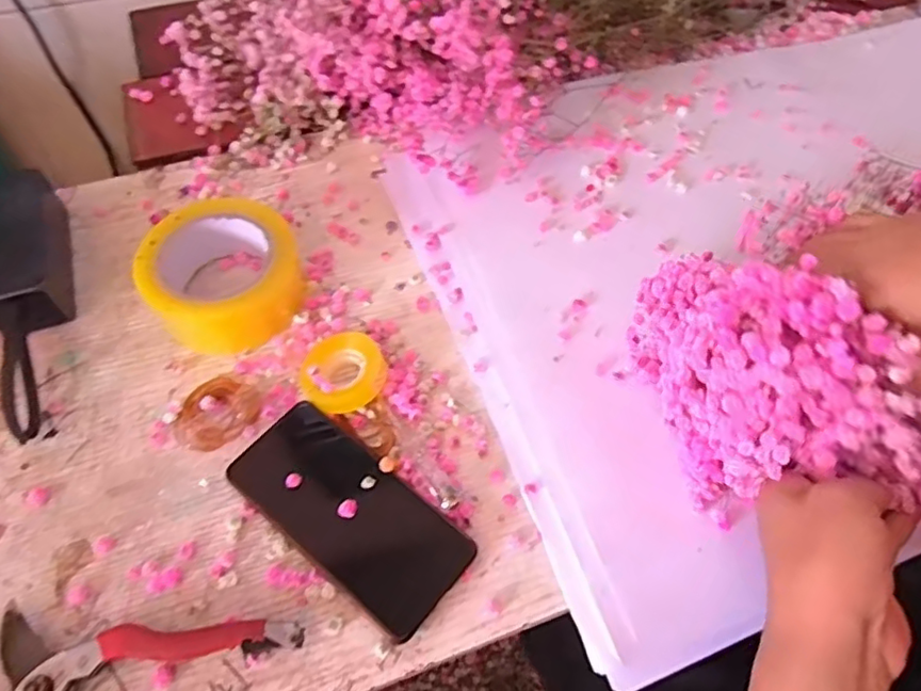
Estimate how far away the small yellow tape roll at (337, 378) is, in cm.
45.7
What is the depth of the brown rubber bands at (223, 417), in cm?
44.5
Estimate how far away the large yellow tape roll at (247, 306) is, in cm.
48.3
